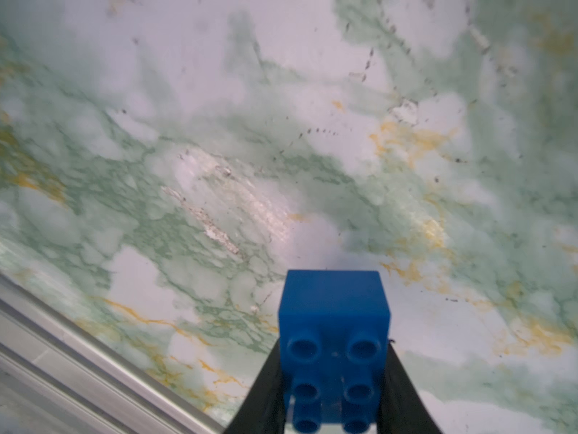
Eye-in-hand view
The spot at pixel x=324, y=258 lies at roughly 122 mm from the camera.
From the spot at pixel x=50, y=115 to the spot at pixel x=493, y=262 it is 218 mm.
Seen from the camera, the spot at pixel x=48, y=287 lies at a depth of 160 mm.
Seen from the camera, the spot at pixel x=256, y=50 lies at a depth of 102 mm.
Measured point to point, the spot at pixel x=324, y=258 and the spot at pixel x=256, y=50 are 92 mm apart.
